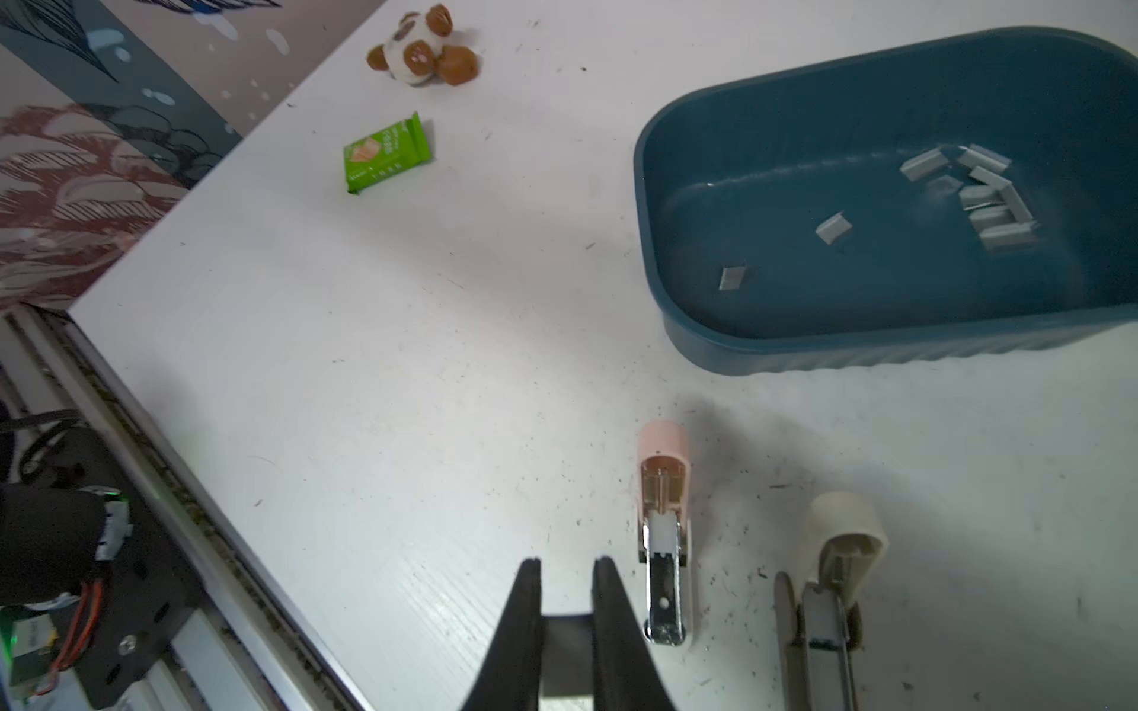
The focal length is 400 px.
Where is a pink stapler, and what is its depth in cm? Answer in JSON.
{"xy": [662, 493], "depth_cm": 17.6}
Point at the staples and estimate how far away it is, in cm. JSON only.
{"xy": [1006, 235], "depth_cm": 23.2}
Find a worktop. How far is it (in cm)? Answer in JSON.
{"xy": [431, 368], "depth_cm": 28.2}
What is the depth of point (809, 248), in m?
0.256
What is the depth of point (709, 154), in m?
0.269
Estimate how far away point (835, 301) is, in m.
0.240
